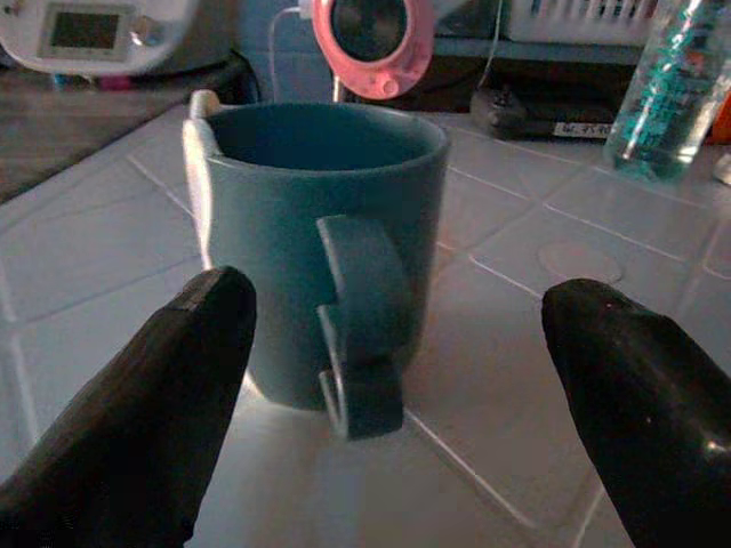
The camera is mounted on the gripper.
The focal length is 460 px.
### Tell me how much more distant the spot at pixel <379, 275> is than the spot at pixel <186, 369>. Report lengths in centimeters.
3.9 centimetres.

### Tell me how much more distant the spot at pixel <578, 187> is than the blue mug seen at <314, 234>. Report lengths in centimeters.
24.0 centimetres.

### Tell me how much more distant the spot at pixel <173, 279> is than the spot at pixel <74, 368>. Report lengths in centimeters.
5.5 centimetres.

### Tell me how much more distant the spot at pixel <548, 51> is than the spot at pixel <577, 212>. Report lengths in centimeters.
19.1 centimetres.

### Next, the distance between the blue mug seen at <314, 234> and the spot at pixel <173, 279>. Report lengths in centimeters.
13.5 centimetres.

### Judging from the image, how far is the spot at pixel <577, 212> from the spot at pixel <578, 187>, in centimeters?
5.2 centimetres.

